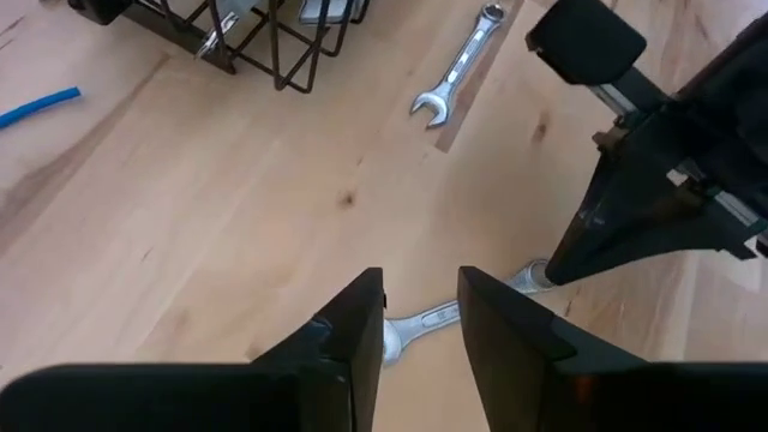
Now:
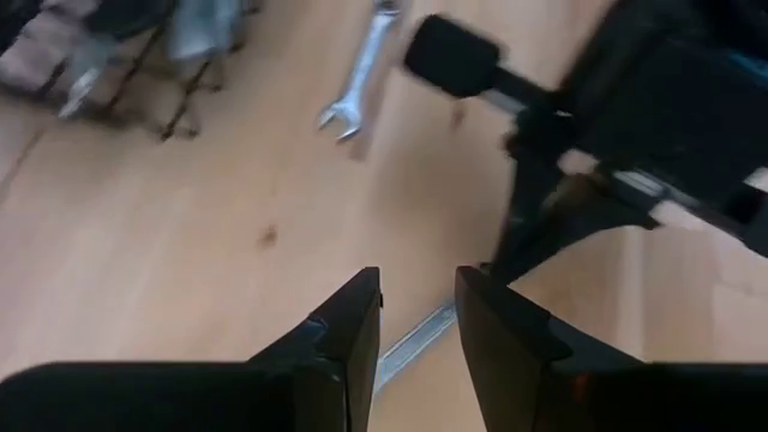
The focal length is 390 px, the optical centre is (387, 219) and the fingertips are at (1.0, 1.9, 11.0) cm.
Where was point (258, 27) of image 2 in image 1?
[372, 7]
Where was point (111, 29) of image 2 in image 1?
out of view
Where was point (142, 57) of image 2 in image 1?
[271, 13]
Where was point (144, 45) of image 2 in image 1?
[275, 2]
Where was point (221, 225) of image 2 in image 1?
[308, 180]
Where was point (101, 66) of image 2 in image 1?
[240, 12]
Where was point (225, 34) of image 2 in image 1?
[355, 5]
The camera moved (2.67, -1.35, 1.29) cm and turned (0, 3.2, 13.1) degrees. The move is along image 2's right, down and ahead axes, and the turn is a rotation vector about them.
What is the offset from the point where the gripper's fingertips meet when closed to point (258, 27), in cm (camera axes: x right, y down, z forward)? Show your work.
Match in image 1: (372, 7)
Lens distortion: small
With the camera's turn undone = (372, 7) rotated by (0, -3.2, -13.1) degrees = (302, 17)
Parallax in x = 302 − 258 = 44 px
Pixels from centre = 302 − 387 = -85 px
Depth = (focal length × move right − pixels from centre × move ahead) / parallax = (390 × 2.67 − (-85) × 1.29) / 44 = (1041.3 − (-109.65)) / 44 = 1150.95 / 44 = 26.2 cm
Right of the camera ≈ -8.7 cm
Down from the camera ≈ -13.0 cm
Offset = (right, down, depth) − fingertips = (-8.7, -13.0, 26.2) − (1.0, 1.9, 11.0) = (-9.7, -14.9, 15.2) cm
Between the fingers? no
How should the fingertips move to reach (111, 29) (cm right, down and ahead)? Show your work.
Match in image 1: out of view, so can't triangulate
Depth by eye ≈ 17.3 cm
Right of the camera ≈ -12.4 cm
Down from the camera ≈ -8.6 cm
Offset = (right, down, depth) − fingertips = (-12.4, -8.6, 17.3) − (1.0, 1.9, 11.0) = (-13.4, -10.5, 6.3) cm
Between the fingers? no
